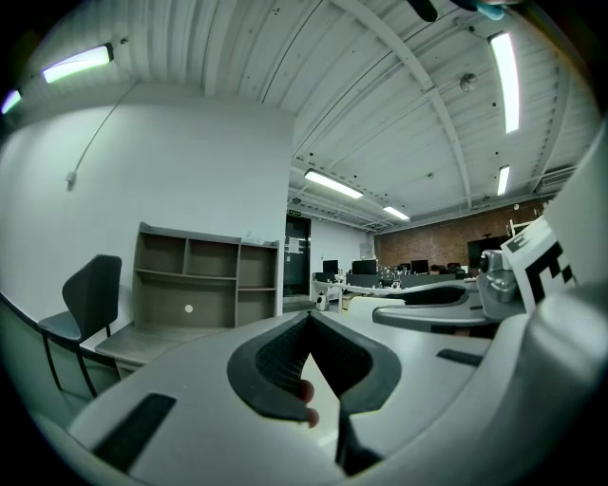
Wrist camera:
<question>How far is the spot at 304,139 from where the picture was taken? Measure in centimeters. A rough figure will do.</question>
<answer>approx. 177 cm</answer>
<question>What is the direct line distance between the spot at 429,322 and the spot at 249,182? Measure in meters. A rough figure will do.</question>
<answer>approx. 1.20 m</answer>
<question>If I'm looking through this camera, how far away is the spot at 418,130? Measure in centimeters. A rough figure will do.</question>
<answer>approx. 133 cm</answer>
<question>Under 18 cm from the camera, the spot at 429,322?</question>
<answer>yes</answer>
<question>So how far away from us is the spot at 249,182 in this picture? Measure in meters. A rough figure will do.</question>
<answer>approx. 1.02 m</answer>
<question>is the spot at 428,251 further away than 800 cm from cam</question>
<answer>no</answer>
